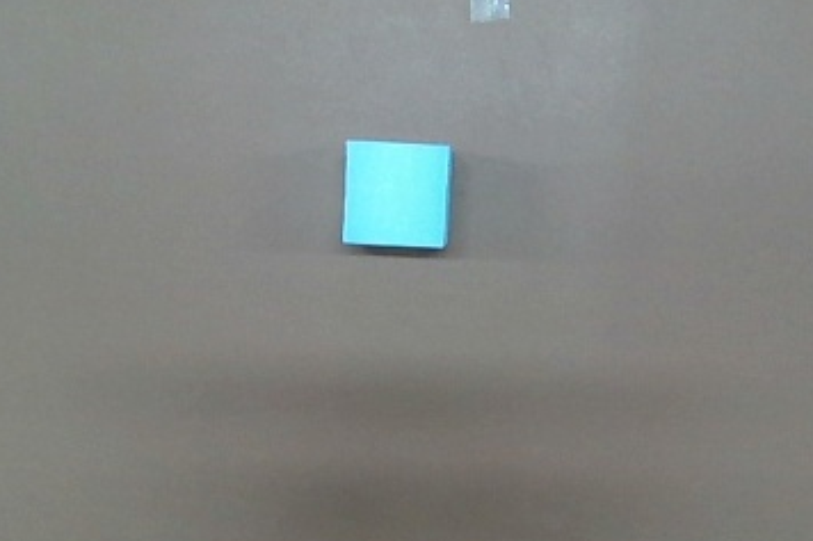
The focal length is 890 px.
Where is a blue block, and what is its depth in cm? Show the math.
Pixel: (396, 181)
Edges: (395, 248), (399, 143)
Apparent size = sqrt((399 - 395)^2 + (248 - 143)^2) = 105 px
Physical size: about 6.0 cm
Distance from the camera = focal length * physical size / apparent size = 890 * 6.0 / 105 = 50.9 cm
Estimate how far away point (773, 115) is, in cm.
55.8
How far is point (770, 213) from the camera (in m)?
0.566
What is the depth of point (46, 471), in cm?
60.0
